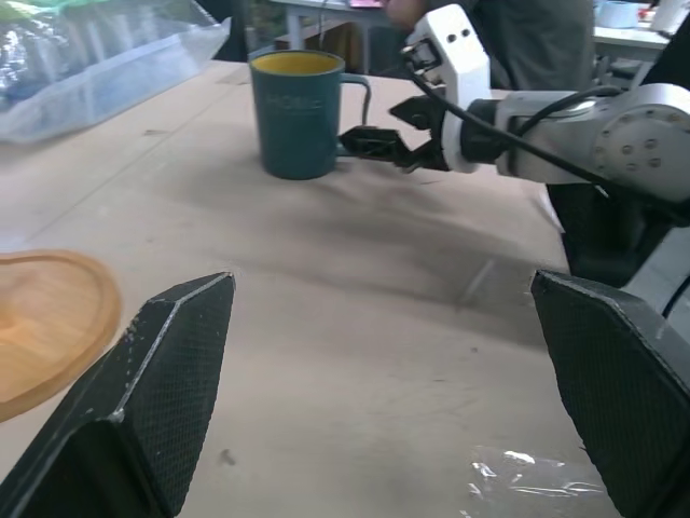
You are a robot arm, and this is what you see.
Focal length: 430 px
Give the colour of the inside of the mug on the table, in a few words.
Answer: Yellow.
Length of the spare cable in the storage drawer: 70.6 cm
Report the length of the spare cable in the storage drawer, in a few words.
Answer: 70.6 cm
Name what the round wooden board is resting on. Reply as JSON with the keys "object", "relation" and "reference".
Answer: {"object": "round wooden board", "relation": "on", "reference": "table"}
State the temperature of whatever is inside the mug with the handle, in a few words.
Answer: Can't tell from the photo.
Depth to the mug at column 297, row 113, please. Answer in centimeters.
Answer: 34.8 centimetres
